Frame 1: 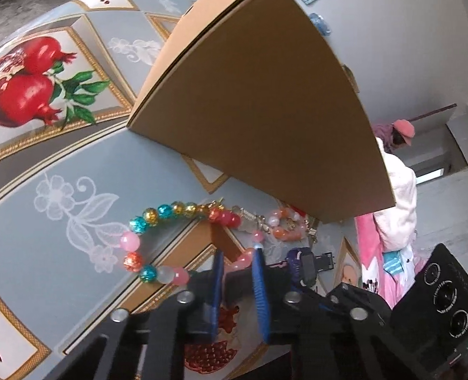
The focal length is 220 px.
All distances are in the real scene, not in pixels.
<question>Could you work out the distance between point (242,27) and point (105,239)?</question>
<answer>I get 12.0cm.</answer>
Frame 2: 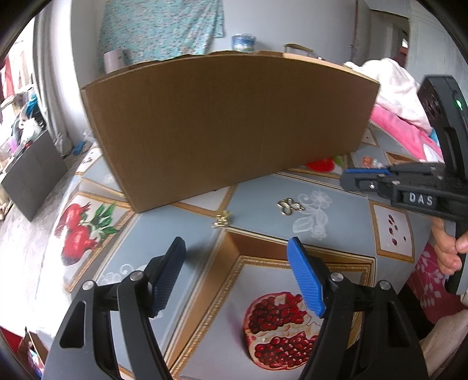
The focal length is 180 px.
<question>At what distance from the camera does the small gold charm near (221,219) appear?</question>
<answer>Around 14.3cm.</answer>
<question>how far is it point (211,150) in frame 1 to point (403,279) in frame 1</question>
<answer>Somewhere around 87.1cm.</answer>
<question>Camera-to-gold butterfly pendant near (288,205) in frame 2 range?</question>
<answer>About 15.3cm from the camera.</answer>
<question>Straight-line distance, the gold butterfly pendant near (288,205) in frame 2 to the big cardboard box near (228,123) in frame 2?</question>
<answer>~8.6cm</answer>
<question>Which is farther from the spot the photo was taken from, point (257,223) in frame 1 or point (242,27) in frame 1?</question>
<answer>Point (257,223) in frame 1 is the farther one.</answer>
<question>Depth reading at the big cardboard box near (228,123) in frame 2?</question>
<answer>11.7cm or so.</answer>
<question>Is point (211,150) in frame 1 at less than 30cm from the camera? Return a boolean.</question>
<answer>true</answer>
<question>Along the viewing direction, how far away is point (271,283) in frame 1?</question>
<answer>Depth: 8.7cm.</answer>
